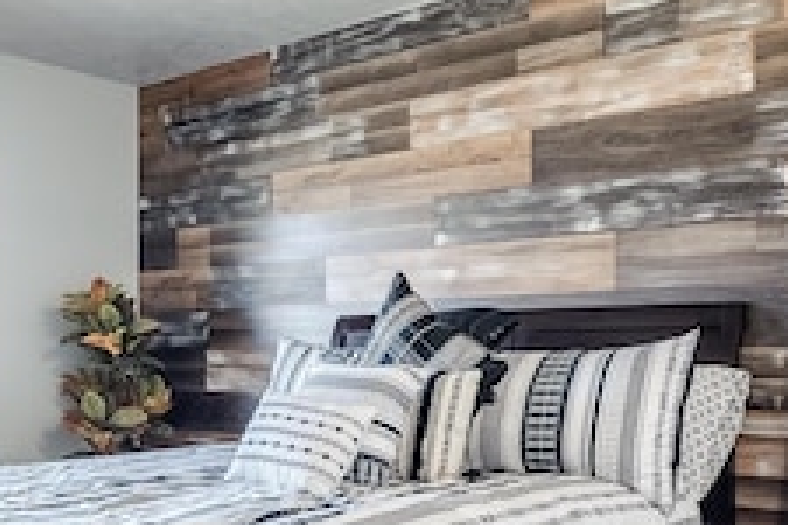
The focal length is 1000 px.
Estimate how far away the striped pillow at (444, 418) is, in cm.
292.6
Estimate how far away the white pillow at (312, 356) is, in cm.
343.9
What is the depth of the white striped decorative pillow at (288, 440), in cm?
268.8
